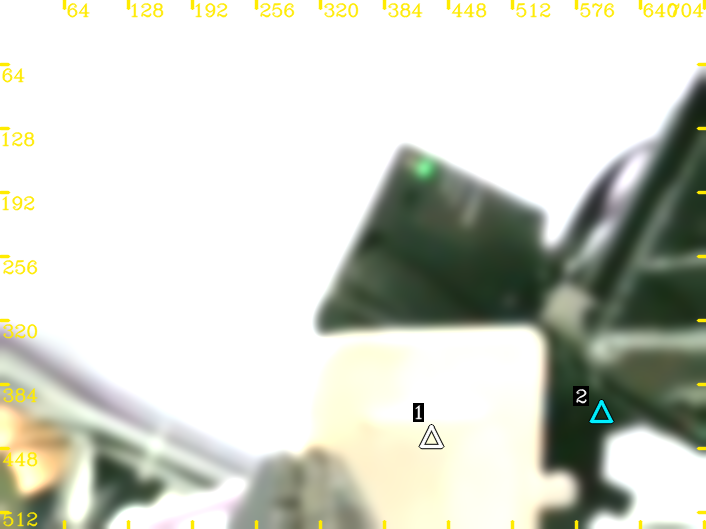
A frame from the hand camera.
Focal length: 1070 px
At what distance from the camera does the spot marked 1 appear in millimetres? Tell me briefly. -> Around 147 millimeters.
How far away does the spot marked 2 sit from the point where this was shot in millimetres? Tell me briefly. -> Approximately 333 millimeters.
